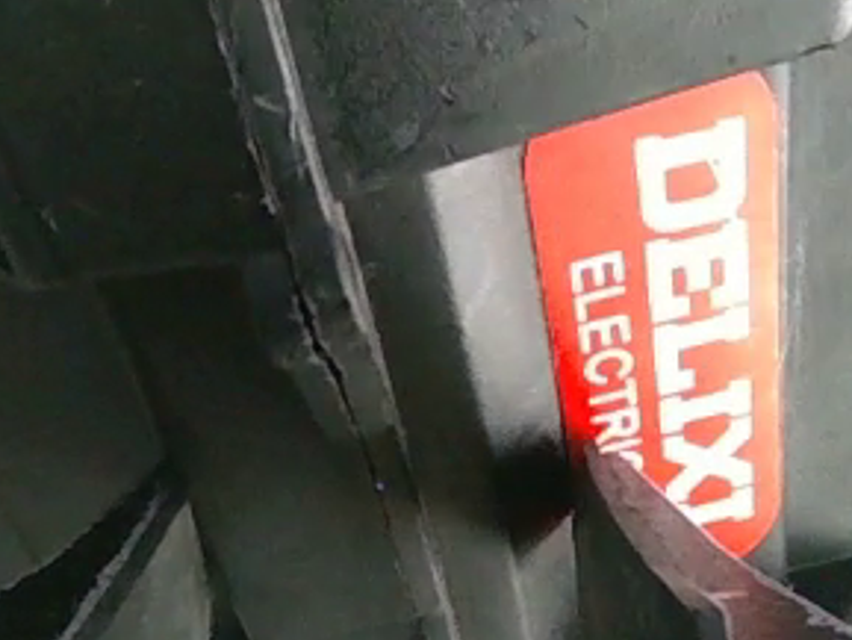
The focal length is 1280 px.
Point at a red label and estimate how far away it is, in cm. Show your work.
Position in the image: (664, 308)
Opposite edges: (546, 314), (779, 314)
Size in the image = 779 - 546 = 233 px
Actual size: about 2.6 cm
Depth = focal length * actual size / size in the image = 1280 * 2.6 / 233 = 14.3 cm
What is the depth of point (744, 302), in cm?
13.3
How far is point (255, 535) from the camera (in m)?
0.138
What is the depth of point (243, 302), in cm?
11.9
